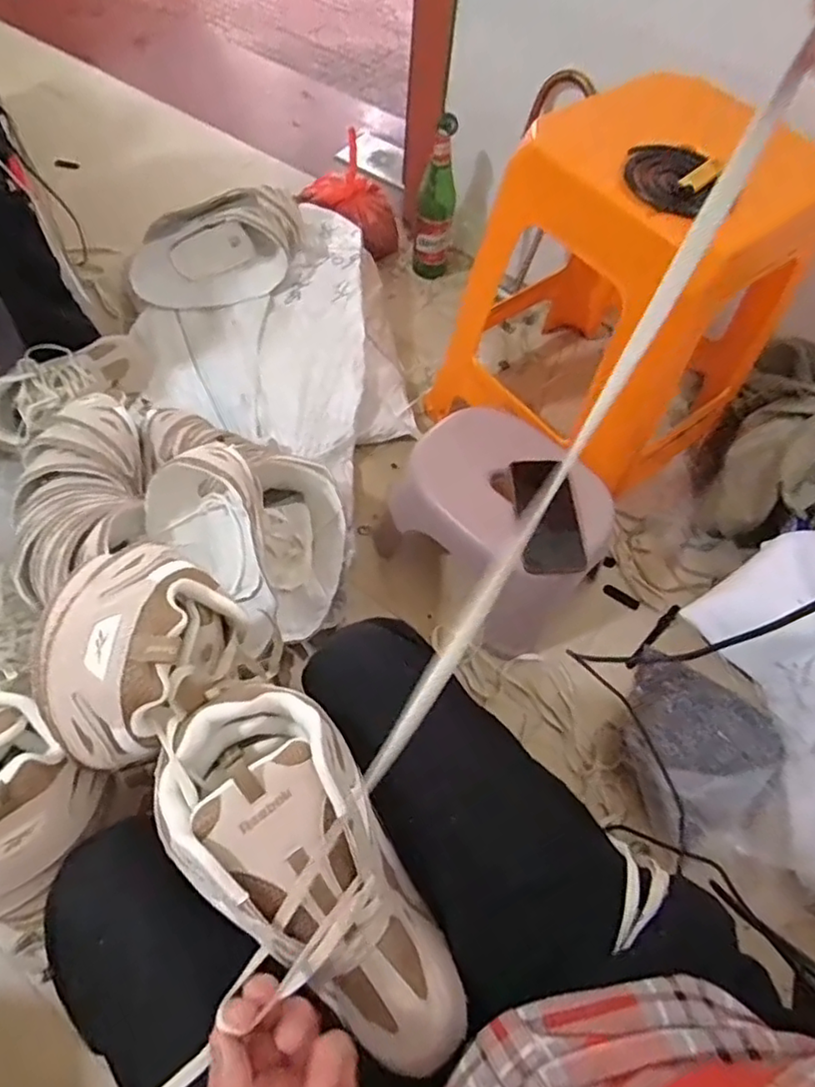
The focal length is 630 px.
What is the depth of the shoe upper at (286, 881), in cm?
40.2
